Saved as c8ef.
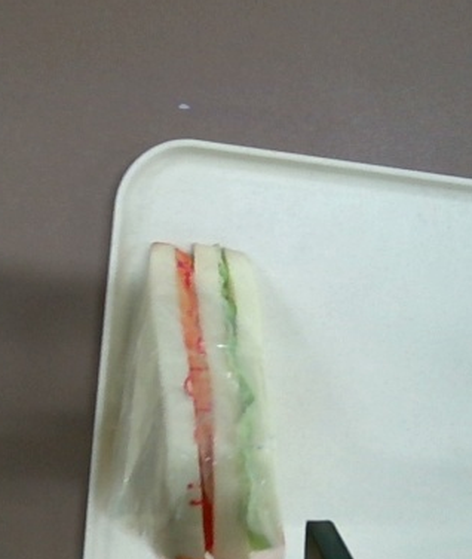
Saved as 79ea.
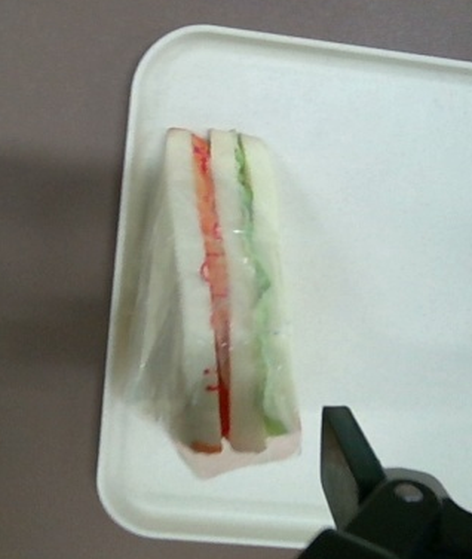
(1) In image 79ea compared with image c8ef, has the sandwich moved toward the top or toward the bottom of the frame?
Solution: toward the top
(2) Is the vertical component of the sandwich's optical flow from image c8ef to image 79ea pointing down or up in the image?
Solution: up
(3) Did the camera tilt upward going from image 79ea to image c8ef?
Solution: yes
